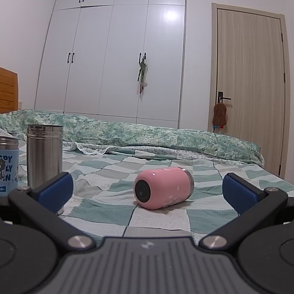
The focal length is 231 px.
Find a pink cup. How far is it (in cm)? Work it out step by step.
Location: (163, 187)
Opposite edges: (161, 168), (166, 207)
Apparent size = sqrt((166 - 161)**2 + (207 - 168)**2) = 39 px
True size ~ 7.9 cm
Distance from the camera = focal length * true size / apparent size = 231 * 7.9 / 39 = 46.8 cm
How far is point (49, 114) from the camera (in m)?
1.46
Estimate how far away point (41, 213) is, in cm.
6.9
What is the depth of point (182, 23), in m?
2.42
